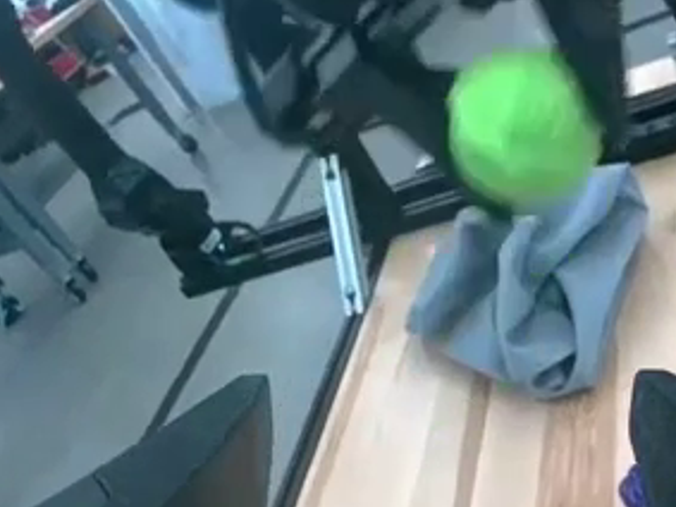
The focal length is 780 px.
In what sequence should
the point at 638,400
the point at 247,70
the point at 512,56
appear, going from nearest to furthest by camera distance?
the point at 638,400, the point at 512,56, the point at 247,70

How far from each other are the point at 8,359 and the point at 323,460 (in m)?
3.407

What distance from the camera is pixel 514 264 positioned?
522 mm

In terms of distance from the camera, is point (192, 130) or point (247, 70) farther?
point (192, 130)

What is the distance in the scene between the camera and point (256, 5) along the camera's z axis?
0.868 feet

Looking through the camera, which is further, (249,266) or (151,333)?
(151,333)

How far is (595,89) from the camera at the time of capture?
0.750ft

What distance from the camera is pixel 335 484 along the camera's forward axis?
1.812ft

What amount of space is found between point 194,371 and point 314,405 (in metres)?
2.070

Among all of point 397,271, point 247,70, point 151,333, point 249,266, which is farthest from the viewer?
point 151,333

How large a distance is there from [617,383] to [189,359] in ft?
7.699

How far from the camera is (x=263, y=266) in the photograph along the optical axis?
881mm

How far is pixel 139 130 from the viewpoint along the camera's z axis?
446.5 centimetres

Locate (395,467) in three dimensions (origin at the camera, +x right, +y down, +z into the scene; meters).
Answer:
(0.040, 0.148, 0.534)

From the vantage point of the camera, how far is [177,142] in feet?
14.248

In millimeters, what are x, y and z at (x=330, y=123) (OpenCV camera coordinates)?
(-2, -49, 298)

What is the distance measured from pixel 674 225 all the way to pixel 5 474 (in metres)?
2.747

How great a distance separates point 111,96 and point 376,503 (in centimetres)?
438.8

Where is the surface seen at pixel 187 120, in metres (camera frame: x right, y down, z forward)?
(-0.875, -0.776, 4.625)

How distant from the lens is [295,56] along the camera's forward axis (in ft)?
0.921

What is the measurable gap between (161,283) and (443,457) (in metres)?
2.975

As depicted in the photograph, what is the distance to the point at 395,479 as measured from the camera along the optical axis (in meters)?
0.526

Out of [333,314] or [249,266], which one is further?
[249,266]
